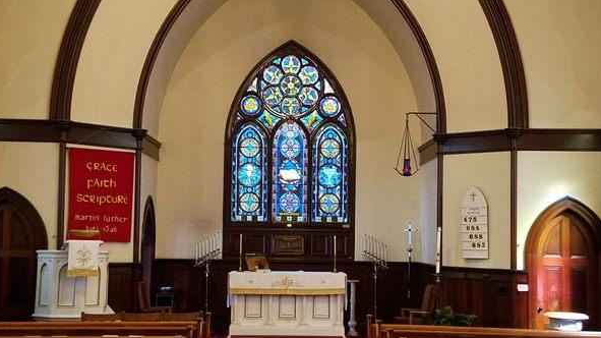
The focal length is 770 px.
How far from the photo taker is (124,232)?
43.0ft

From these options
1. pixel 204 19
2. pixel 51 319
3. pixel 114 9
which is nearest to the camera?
pixel 51 319

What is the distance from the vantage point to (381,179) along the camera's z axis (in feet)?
52.5

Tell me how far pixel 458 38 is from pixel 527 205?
10.0 ft

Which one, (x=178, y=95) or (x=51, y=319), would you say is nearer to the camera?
(x=51, y=319)

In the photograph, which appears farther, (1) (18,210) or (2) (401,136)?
(2) (401,136)

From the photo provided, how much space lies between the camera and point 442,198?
43.6ft

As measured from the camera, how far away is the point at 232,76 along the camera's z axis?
637 inches

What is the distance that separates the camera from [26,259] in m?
12.2

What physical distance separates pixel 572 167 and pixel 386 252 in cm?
452

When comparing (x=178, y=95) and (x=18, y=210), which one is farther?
(x=178, y=95)

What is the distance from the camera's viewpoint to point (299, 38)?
16377mm

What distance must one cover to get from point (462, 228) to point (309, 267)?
12.8ft

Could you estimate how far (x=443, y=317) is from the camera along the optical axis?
35.3ft

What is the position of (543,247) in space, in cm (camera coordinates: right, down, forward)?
(393, 127, 1249)

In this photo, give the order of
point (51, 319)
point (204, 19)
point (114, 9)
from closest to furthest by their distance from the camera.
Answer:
point (51, 319) → point (114, 9) → point (204, 19)

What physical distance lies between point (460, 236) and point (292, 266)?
160 inches

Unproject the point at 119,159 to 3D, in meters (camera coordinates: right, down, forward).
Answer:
(-3.09, -0.16, 13.16)

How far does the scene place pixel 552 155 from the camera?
12534 mm

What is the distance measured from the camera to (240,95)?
1625 centimetres

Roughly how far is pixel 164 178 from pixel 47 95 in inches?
150

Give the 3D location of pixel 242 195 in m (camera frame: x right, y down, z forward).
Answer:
(-1.22, 0.57, 16.20)

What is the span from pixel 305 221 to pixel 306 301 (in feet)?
8.88
